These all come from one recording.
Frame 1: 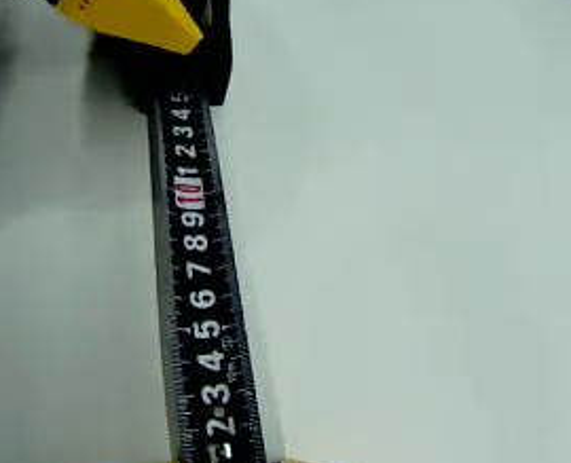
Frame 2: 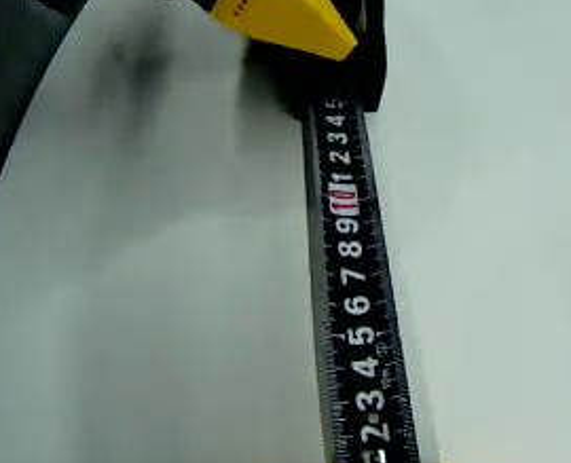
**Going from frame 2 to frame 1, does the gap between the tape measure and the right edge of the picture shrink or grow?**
grow

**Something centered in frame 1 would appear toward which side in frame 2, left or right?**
right

